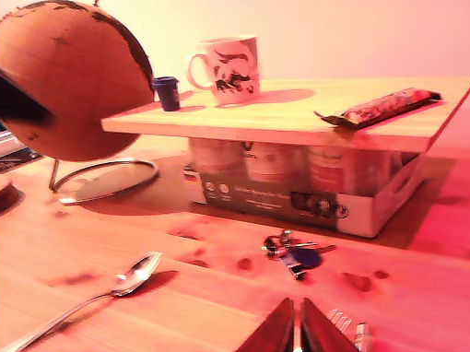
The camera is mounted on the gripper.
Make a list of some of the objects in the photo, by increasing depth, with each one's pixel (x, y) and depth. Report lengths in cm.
1. bunch of keys: [298, 257], 48.0 cm
2. can: [268, 162], 54.6 cm
3. white mug: [231, 64], 58.4 cm
4. small blue cup: [166, 87], 59.4 cm
5. can: [209, 156], 59.8 cm

